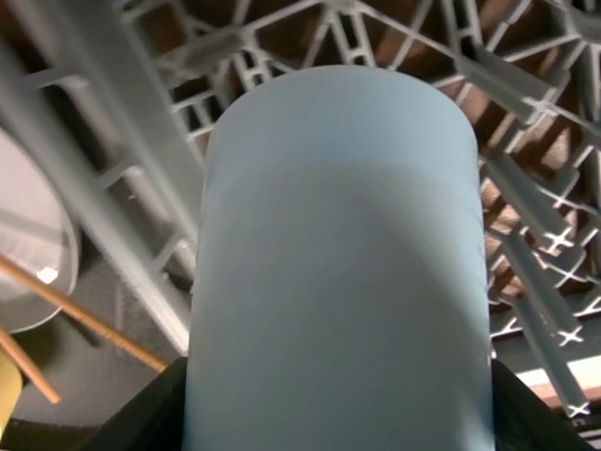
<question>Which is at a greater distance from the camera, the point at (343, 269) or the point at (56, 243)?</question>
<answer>the point at (56, 243)</answer>
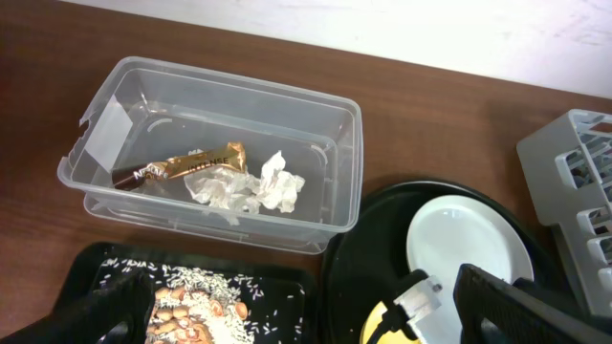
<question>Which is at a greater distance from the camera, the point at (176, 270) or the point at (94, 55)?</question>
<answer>the point at (94, 55)</answer>
